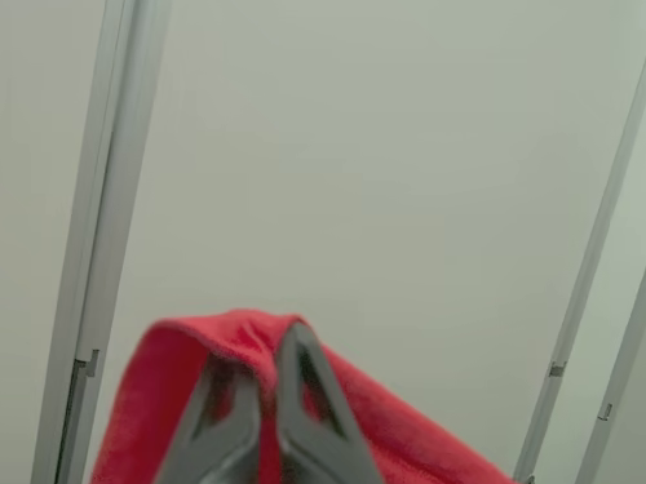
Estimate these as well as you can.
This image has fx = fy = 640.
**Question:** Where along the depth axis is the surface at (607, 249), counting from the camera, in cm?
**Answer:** 122.2 cm.

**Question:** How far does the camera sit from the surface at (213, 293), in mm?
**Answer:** 766 mm.

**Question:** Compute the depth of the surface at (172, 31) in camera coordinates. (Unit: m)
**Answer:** 0.651 m.

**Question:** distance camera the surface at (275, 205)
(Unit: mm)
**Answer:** 790 mm.

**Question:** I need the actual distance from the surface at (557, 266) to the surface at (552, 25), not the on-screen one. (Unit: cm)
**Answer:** 42.3 cm.

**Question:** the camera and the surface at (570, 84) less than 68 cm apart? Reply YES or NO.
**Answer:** NO.

